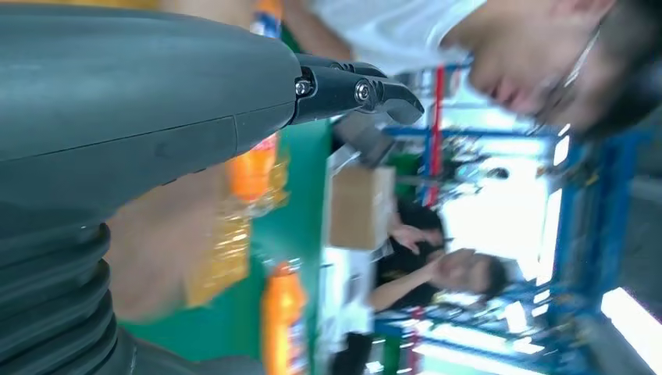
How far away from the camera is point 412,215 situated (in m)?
1.38

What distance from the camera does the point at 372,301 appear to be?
4.368 feet
